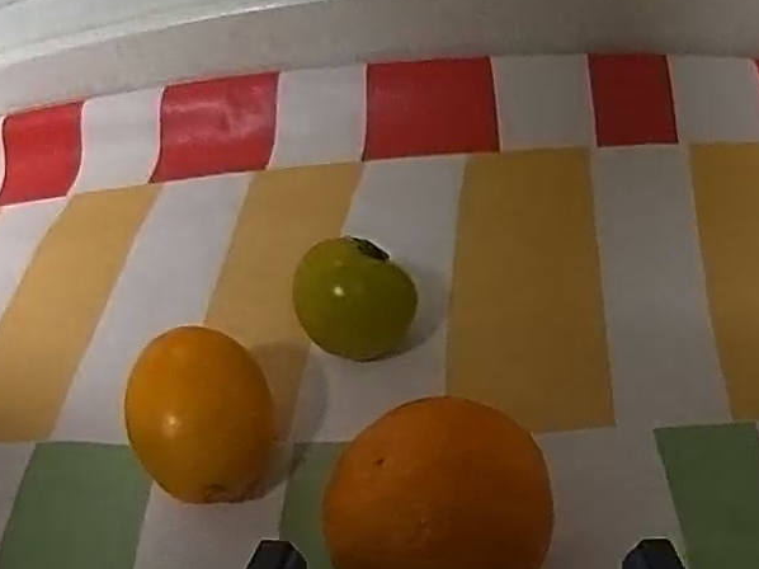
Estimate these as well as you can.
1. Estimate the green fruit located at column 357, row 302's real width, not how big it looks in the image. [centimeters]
About 2.9 centimeters
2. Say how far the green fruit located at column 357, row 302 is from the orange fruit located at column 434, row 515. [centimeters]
About 6.6 centimeters
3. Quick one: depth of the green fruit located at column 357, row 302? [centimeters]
About 17.1 centimeters
